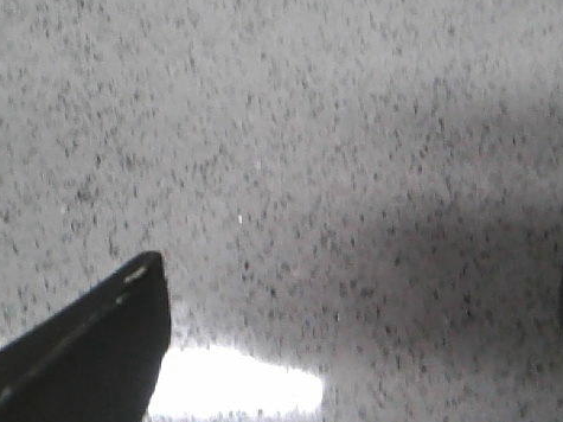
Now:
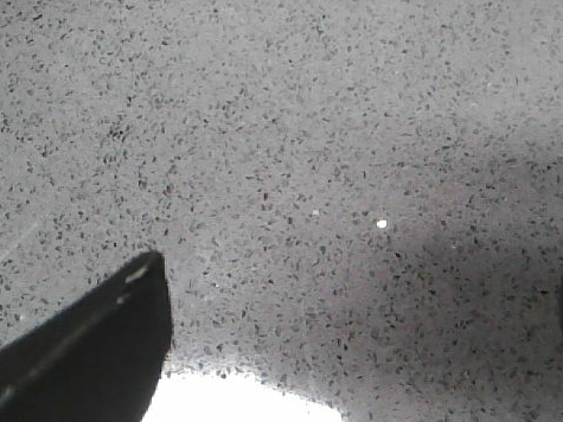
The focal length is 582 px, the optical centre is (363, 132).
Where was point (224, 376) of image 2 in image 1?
out of view
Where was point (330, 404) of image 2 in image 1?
out of view
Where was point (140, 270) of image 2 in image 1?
on the gripper
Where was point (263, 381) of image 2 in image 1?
out of view
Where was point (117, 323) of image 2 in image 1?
on the gripper
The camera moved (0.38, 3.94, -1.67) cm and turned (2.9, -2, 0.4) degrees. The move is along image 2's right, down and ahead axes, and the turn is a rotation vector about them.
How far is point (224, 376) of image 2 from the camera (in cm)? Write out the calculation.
Match in image 1: out of view, so can't triangulate
Depth by eye: about 23.2 cm
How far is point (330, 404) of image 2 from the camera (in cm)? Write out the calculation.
Match in image 1: out of view, so can't triangulate
Depth by eye: about 22.9 cm
